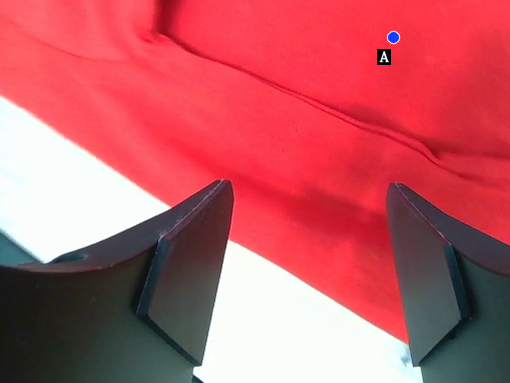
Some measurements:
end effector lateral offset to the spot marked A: right: 1.5 inches
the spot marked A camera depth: 7.2 inches
